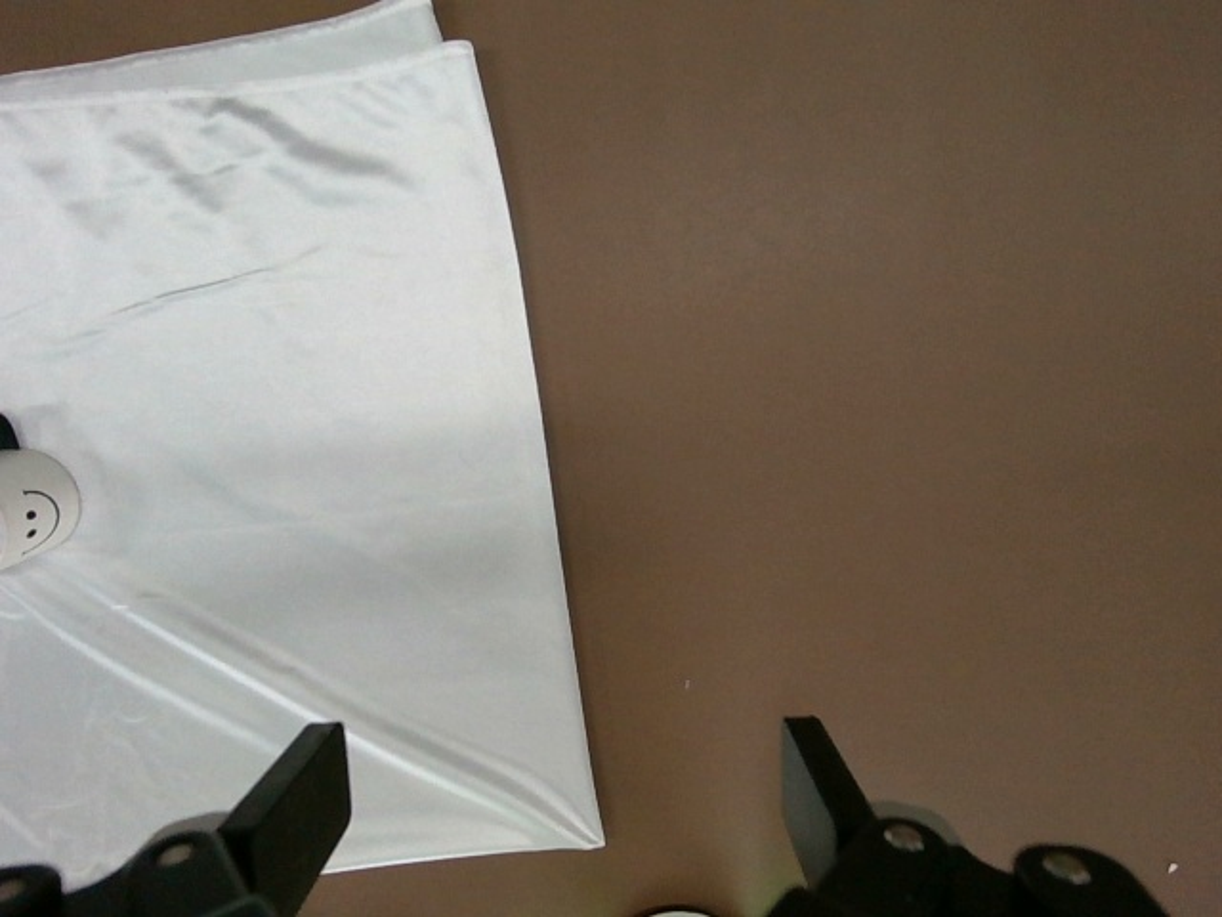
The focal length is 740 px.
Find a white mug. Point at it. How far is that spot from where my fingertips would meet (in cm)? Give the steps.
Where the fingertips would meet: at (566, 730), depth ≈ 16.4 cm
White mug: at (41, 495), depth ≈ 56.8 cm
Forward = object depth − fingertip depth = 56.8 − 16.4 = 40.4 cm
Right of the fingertips ≈ -43.5 cm
Down from the fingertips ≈ -3.3 cm
Straight-line distance = √(forward² + right² + down²) = √(40.4² + (-43.5)² + (-3.3)²) = 59.5 cm
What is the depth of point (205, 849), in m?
0.105
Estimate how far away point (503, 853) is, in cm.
67.5
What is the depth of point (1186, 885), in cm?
68.0
